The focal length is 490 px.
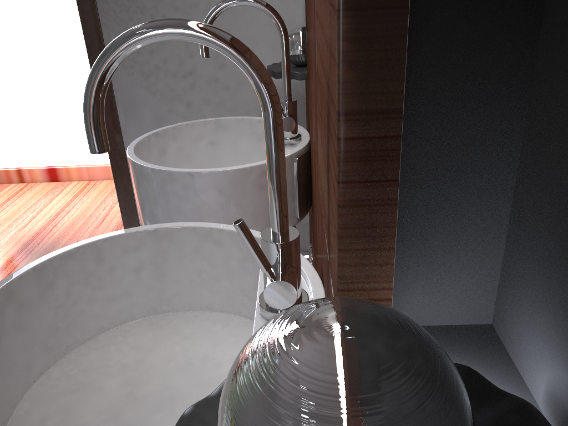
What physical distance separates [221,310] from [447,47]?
60cm

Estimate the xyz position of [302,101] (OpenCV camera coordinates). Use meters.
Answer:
(0.06, -0.35, 1.56)

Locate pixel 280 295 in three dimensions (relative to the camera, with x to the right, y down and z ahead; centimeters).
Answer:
(0, 8, 49)

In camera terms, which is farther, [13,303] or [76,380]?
[76,380]

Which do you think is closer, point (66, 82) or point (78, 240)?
point (78, 240)

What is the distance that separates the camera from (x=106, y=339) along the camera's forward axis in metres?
0.75

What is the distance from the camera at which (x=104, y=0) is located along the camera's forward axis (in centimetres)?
144

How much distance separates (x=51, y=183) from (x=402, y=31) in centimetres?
350

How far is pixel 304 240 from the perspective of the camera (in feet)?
5.81

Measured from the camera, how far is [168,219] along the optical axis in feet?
3.33

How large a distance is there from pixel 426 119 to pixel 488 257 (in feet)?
0.37

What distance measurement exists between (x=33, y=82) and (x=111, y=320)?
9.45 feet

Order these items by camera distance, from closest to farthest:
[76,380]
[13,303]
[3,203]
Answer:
[13,303]
[76,380]
[3,203]

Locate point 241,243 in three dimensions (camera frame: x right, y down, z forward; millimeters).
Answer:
(-62, 44, 715)

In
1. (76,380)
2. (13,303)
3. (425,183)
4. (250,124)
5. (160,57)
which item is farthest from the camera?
(160,57)

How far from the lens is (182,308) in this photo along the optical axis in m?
0.80

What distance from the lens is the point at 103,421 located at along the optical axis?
1.98 feet

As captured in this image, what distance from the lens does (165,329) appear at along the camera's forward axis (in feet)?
2.50

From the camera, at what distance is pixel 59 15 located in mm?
2946

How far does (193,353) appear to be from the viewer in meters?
0.71

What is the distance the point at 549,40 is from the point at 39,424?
661 mm

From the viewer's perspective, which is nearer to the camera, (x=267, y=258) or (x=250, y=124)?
(x=267, y=258)

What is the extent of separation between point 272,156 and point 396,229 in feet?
0.57
